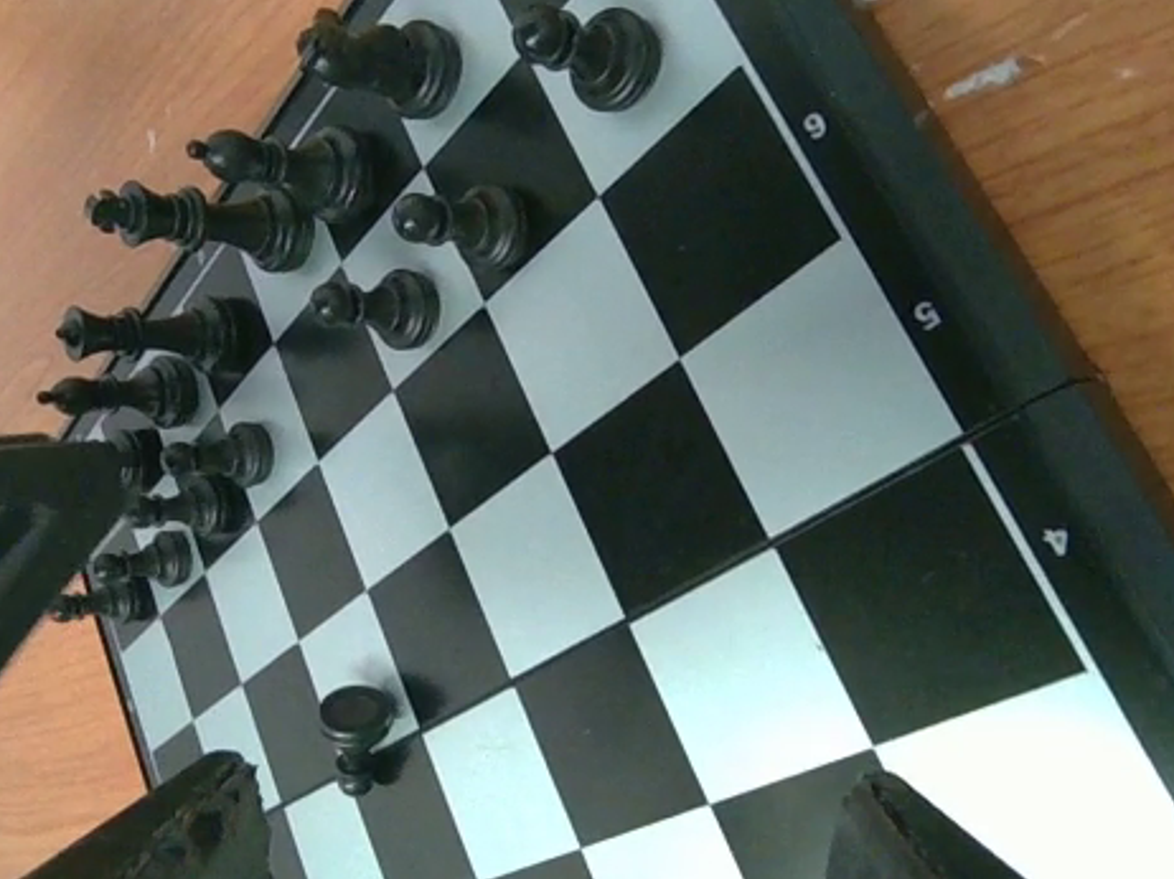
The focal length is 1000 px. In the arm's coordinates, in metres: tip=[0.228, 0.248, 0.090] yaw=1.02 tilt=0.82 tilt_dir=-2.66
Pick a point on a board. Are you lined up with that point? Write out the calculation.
Board: at (745, 504)
Spot straight below the gripper: (862, 663)
Offset right in the picture ≈ -0.019 m
Offset up in the picture ≈ 0.021 m
Picture right, in the arm's axes = (cos(yaw), sin(yaw)) = (cos(1.02), sin(1.02)) = (0.523, 0.852)
Picture up, in the arm's axes = (-sin(yaw), cos(yaw)) = (-0.852, 0.523)
Move = offset right × picture right + offset up × picture up = -0.019 × (0.523, 0.852) + 0.021 × (-0.852, 0.523) = (-0.028, -0.005) m
Target = tip + move = (0.228, 0.248) + (-0.028, -0.005) = (0.200, 0.243) m
Distance to move = √((-0.028)² + (-0.005)²) = 0.028 m
Lined up (within 0.02 m)? 0.028 ≥ 0.02, so no
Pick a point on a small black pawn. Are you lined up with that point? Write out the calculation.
Small black pawn: at (611, 54)
Spot straight below the gripper: (862, 663)
Offset right in the picture ≈ -0.038 m
Offset up in the picture ≈ 0.089 m
Picture right, in the arm's axes = (cos(yaw), sin(yaw)) = (cos(1.02), sin(1.02)) = (0.523, 0.852)
Picture up, in the arm's axes = (-sin(yaw), cos(yaw)) = (-0.852, 0.523)
Move = offset right × picture right + offset up × picture up = -0.038 × (0.523, 0.852) + 0.089 × (-0.852, 0.523) = (-0.096, 0.014) m
Target = tip + move = (0.228, 0.248) + (-0.096, 0.014) = (0.132, 0.262) m
Distance to move = √((-0.096)² + 0.014²) = 0.097 m
Lined up (within 0.02 m)? 0.097 ≥ 0.02, so no
